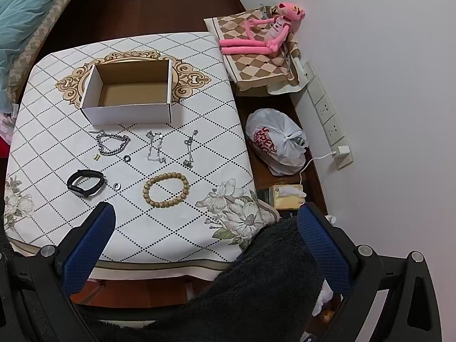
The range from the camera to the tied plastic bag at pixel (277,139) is 76.7 centimetres.
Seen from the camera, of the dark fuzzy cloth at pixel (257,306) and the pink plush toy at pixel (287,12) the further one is the pink plush toy.
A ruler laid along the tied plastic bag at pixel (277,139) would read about 31.4 centimetres.
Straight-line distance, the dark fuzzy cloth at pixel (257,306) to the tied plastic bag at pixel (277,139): 61.4 centimetres.
